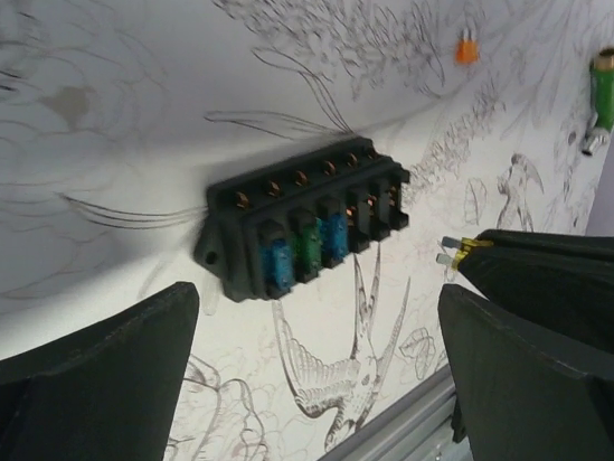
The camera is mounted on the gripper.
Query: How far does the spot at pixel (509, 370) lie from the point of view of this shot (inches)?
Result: about 3.6 inches
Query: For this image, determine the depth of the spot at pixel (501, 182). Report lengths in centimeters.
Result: about 36.3 centimeters
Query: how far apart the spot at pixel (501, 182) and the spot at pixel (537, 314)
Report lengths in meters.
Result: about 0.233 meters
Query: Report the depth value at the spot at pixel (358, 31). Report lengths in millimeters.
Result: about 205 millimeters
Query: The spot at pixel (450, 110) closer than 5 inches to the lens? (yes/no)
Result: no
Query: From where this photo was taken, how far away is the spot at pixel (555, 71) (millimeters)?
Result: about 377 millimeters
